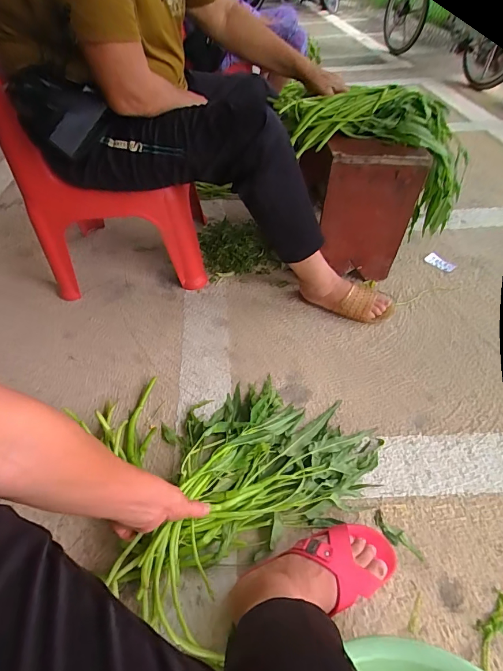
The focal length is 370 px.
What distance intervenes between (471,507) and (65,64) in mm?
963

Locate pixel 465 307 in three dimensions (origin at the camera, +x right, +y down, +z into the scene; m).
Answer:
(0.498, -0.065, 0.870)

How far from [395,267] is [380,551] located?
689mm

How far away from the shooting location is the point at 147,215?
87.1cm

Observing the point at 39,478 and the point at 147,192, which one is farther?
the point at 147,192

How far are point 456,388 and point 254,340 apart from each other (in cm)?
43.2

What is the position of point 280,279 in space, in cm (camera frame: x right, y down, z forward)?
(7.8, -14.9, 100.2)

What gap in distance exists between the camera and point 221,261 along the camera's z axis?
1.08m

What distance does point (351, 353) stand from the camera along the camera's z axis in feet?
2.71

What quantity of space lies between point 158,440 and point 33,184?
653 mm

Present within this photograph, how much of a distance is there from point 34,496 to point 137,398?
475 millimetres

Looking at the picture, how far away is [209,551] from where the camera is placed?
58.2cm

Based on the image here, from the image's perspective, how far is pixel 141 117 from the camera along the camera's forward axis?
2.239 ft

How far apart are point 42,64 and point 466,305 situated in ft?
3.17

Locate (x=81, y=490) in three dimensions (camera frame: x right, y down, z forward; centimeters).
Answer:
(-16.0, 14.6, 35.2)

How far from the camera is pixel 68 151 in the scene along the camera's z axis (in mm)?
690

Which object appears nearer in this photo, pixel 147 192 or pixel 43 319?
pixel 147 192

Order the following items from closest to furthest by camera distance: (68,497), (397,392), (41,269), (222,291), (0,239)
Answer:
1. (68,497)
2. (397,392)
3. (222,291)
4. (41,269)
5. (0,239)

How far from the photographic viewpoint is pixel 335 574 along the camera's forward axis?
0.50 m

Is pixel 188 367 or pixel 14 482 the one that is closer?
pixel 14 482

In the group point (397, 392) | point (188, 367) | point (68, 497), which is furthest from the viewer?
point (188, 367)

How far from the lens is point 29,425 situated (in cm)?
29.9

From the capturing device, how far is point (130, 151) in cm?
71.1
